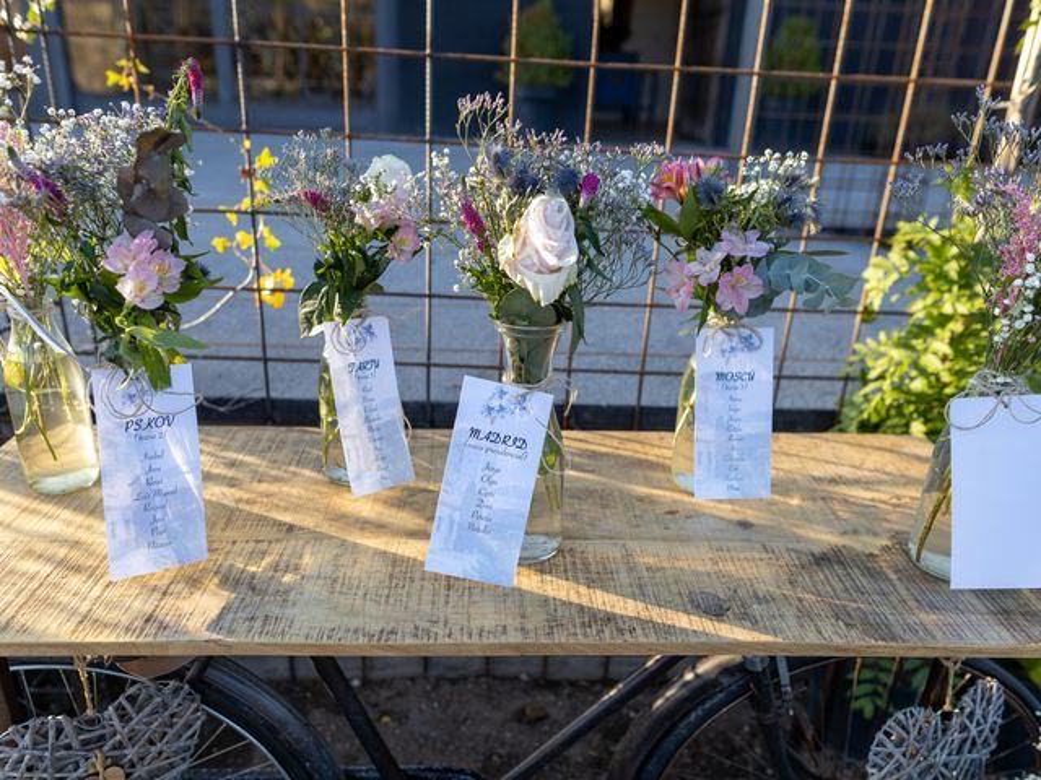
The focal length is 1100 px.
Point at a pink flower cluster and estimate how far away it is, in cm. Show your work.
Pixel: (713, 272)
Opposite edges: (666, 293), (771, 247)
Apparent size = √((771 - 666)² + (293 - 247)²) = 115 px
True size ≈ 11.0 cm
Depth = focal length × true size / apparent size = 1100 × 11.0 / 115 = 105.2 cm
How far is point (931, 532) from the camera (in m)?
1.091
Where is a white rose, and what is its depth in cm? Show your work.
Pixel: (542, 249)
Opposite edges: (535, 299), (547, 195)
Apparent size = √((547 - 535)² + (299 - 195)²) = 105 px
True size ≈ 8.8 cm
Depth = focal length × true size / apparent size = 1100 × 8.8 / 105 = 92.2 cm
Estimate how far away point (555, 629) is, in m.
0.997
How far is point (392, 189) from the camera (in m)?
1.052
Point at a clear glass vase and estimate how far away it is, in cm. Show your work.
Pixel: (552, 462)
Opposite edges: (529, 325), (548, 558)
Apparent size = √((548 - 529)² + (558 - 325)²) = 234 px
True size ≈ 22.8 cm
Depth = focal length × true size / apparent size = 1100 × 22.8 / 234 = 107.2 cm
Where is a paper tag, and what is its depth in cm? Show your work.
Pixel: (150, 472)
Opposite edges: (140, 374), (156, 571)
Apparent size = √((156 - 140)² + (571 - 374)²) = 198 px
True size ≈ 18.5 cm
Depth = focal length × true size / apparent size = 1100 × 18.5 / 198 = 102.8 cm
